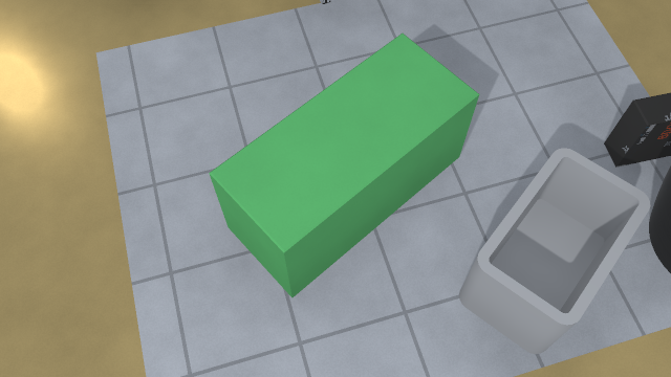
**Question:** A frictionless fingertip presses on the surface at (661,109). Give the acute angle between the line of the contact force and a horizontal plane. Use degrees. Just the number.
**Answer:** 90

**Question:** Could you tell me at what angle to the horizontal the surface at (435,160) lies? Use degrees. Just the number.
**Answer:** 90

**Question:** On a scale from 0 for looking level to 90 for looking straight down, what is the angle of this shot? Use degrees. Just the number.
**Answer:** 61

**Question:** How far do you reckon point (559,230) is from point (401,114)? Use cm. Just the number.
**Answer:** 11.4

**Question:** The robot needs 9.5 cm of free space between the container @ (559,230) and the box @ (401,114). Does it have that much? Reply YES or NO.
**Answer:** NO

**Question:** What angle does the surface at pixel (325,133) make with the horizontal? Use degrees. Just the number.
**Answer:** 0

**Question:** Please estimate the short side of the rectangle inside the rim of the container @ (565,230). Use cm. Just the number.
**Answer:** 4.2

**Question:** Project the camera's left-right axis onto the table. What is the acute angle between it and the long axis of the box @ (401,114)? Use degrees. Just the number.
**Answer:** 42

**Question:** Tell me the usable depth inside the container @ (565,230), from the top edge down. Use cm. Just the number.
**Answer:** 4.6

